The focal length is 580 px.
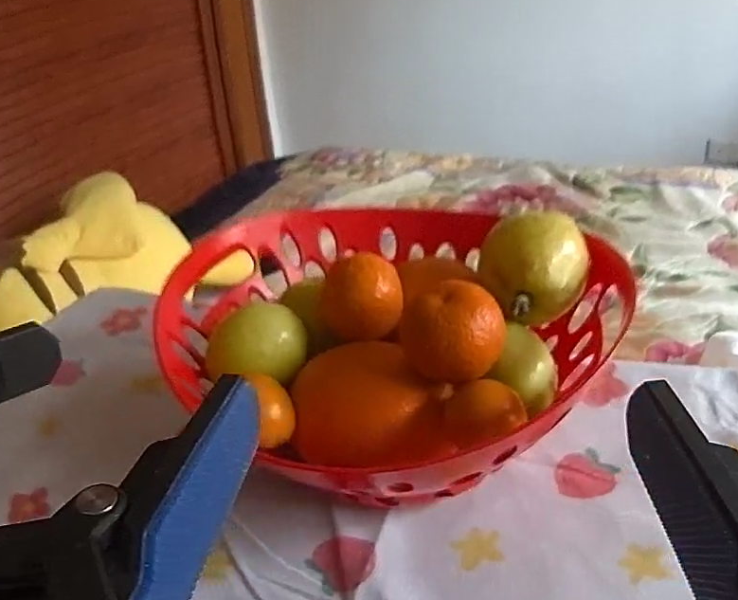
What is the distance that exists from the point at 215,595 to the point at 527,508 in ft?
0.522

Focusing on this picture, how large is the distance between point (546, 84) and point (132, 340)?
72.09 inches

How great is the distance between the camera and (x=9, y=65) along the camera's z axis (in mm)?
766

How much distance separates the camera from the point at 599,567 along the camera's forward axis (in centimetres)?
23.6

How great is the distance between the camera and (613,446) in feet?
0.974

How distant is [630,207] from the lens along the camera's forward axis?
1.104 m

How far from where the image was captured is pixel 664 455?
0.286 feet

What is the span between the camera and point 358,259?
295mm

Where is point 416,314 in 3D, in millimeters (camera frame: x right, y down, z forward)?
(20, 6, 250)

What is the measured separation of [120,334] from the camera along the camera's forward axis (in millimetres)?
455

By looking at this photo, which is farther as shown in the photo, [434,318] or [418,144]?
[418,144]

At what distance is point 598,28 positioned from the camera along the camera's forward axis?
1.697 metres

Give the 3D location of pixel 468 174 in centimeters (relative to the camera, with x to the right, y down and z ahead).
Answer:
(23.2, -29.2, 133.4)

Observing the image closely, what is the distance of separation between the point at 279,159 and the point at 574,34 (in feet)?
3.622

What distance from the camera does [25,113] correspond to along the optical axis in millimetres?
821

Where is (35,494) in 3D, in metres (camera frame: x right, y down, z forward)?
(-0.209, 0.125, 0.308)

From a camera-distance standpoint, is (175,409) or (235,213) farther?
(235,213)

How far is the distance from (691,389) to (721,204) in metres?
0.934

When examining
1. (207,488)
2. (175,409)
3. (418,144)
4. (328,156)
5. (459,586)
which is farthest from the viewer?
(418,144)

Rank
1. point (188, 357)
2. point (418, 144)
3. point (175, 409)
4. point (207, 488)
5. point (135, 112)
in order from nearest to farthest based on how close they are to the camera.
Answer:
point (207, 488)
point (188, 357)
point (175, 409)
point (135, 112)
point (418, 144)

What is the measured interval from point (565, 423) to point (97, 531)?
0.291 metres

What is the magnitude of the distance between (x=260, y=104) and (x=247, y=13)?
38.7 centimetres
